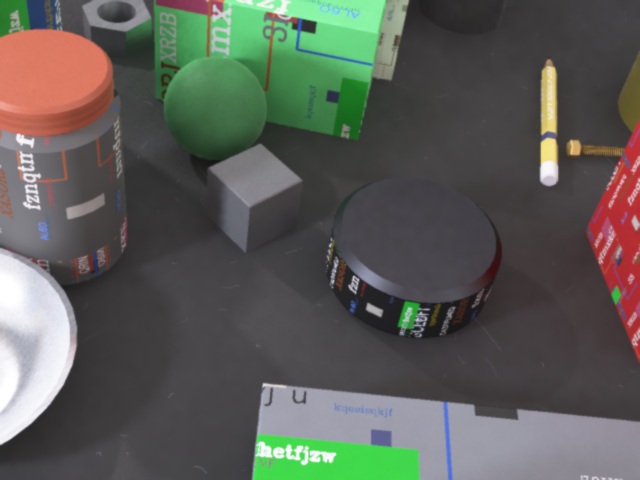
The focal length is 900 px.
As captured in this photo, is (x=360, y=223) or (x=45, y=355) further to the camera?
(x=360, y=223)

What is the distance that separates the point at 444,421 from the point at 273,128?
0.236 m

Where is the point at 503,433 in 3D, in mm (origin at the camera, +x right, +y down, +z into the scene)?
(74, 78, 363)

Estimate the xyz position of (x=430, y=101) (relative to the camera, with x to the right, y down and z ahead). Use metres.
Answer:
(0.071, -0.089, 0.573)

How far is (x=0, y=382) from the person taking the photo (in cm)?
39.1

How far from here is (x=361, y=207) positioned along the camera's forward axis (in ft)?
1.470

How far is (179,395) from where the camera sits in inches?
15.81

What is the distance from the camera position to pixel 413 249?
0.432m

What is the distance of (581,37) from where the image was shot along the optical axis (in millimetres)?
647

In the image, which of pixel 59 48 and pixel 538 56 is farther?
pixel 538 56

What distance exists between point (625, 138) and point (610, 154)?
0.029 metres

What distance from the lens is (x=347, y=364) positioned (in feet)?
1.392

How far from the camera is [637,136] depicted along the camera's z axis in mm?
449

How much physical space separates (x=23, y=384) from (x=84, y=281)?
6.7cm

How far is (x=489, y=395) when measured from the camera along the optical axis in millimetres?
422

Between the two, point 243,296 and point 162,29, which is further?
point 162,29

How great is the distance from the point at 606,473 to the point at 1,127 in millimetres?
280
